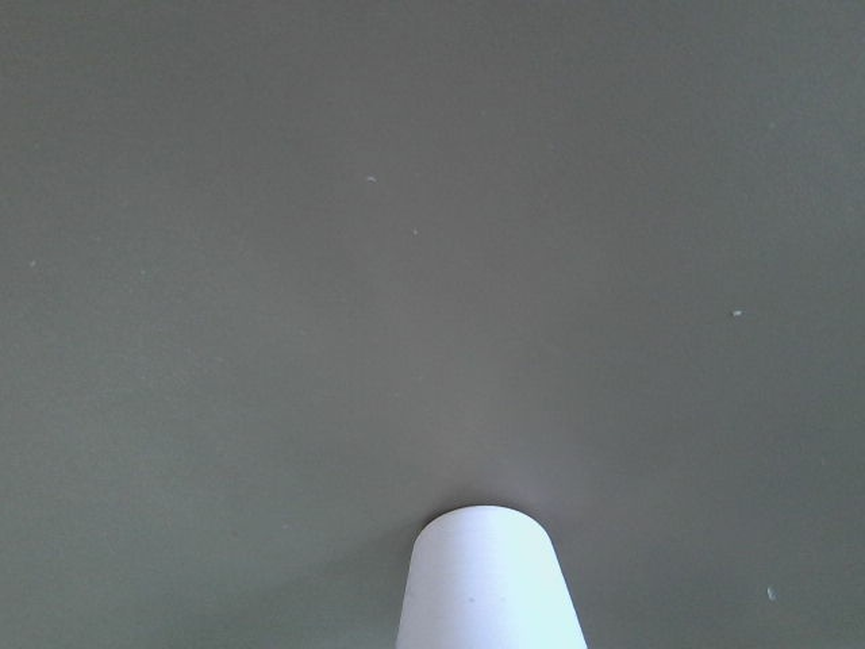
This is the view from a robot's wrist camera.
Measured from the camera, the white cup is 22 centimetres away.
